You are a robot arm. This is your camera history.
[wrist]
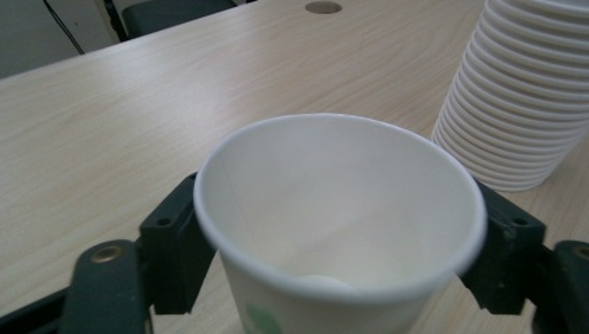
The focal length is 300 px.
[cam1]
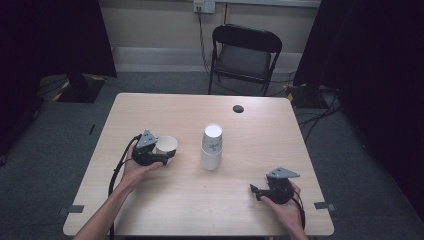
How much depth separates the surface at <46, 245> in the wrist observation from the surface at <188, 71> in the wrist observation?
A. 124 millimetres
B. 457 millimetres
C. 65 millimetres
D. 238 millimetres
A. 124 millimetres
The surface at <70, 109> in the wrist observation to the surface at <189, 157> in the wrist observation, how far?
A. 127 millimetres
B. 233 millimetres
A. 127 millimetres
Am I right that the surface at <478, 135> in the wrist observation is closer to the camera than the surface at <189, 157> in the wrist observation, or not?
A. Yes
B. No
A. Yes
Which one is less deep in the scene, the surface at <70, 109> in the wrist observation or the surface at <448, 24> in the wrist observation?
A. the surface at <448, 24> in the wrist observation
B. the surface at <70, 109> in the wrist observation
B. the surface at <70, 109> in the wrist observation
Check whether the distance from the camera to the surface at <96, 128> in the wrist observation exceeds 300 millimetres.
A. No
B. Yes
A. No
